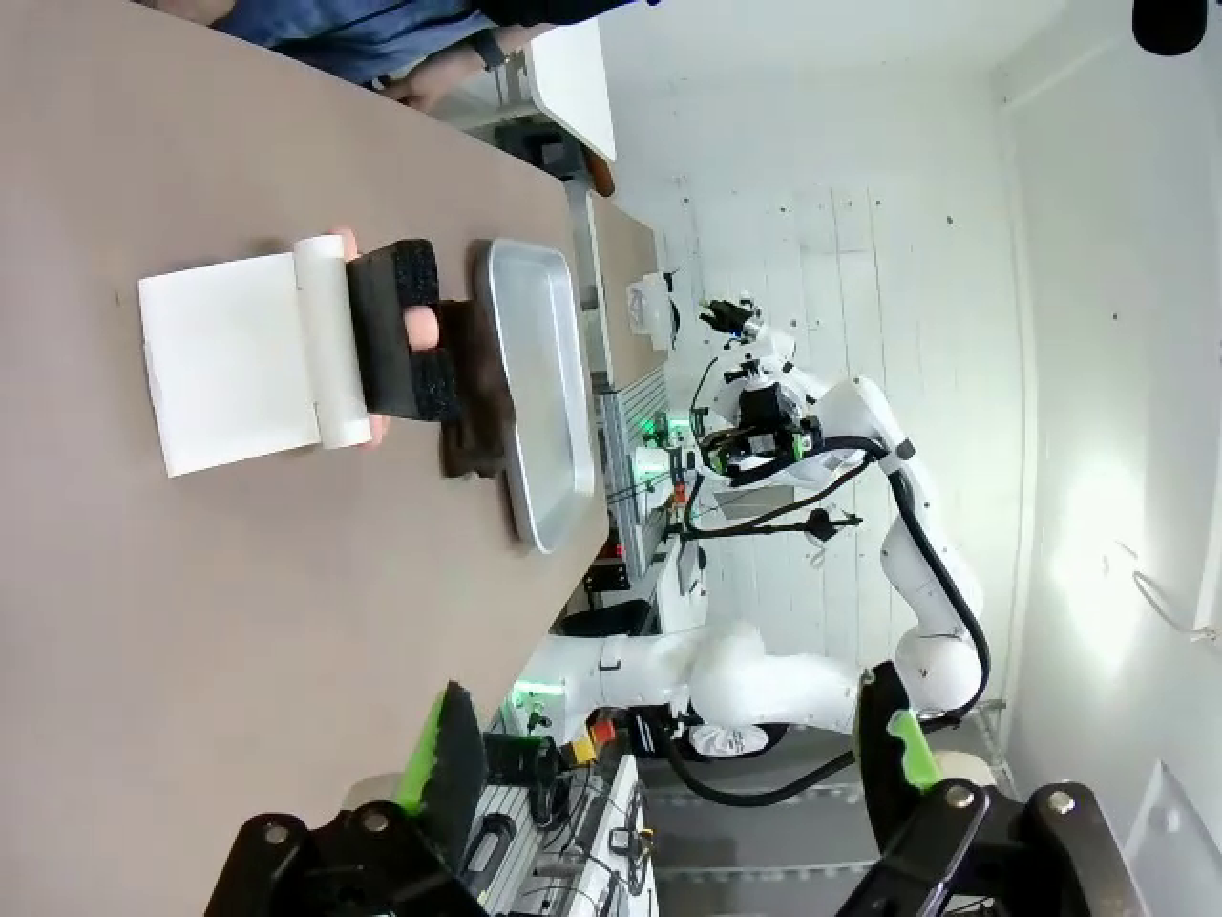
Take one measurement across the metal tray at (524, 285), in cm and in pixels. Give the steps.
Real size ≈ 36.7 cm
Opposite edges: (517, 240), (565, 536)
Size in pixels = √((565 - 517)² + (536 - 240)²) = 300 px
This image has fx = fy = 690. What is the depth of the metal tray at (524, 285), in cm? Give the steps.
Distance = focal length · real size / size in pixels = 690 · 36.7 / 300 = 84.4 cm
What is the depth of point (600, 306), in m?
2.044
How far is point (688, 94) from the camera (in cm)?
345.7
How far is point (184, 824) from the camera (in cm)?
27.5
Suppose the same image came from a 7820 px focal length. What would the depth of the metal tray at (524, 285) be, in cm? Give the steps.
Distance = focal length · real size / size in pixels = 7820 · 36.7 / 300 = 956.6 cm
